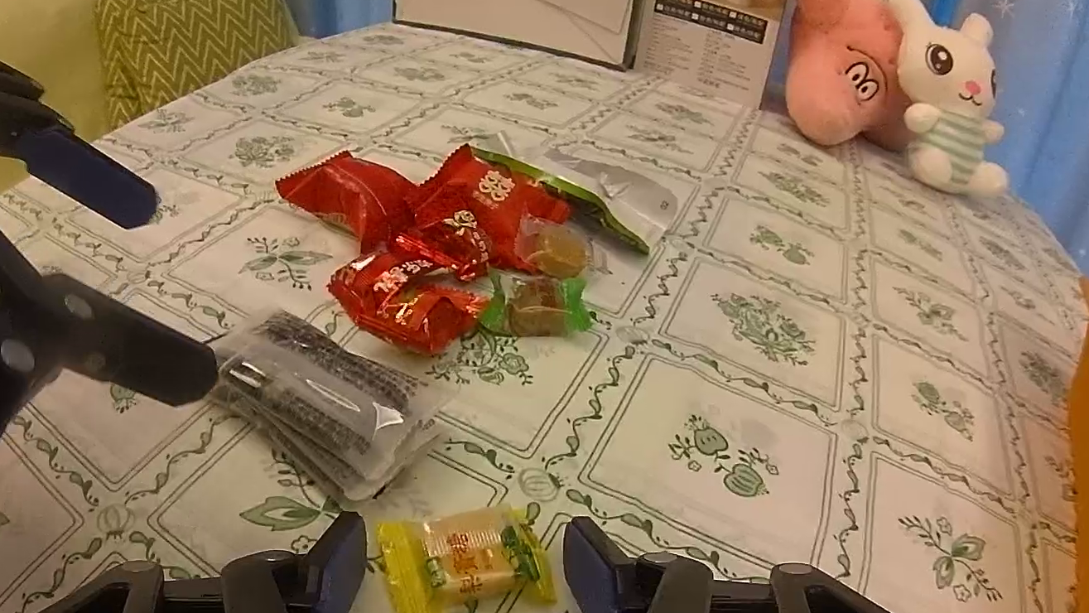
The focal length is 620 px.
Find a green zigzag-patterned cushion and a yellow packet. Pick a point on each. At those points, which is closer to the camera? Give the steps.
Green zigzag-patterned cushion: pixel (166, 45), depth: about 96.8 cm
Yellow packet: pixel (488, 551), depth: about 15.7 cm
Compare the depths: 15.7 < 96.8
Answer: yellow packet
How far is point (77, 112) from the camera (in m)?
0.990
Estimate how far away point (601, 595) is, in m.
0.102
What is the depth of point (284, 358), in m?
0.189
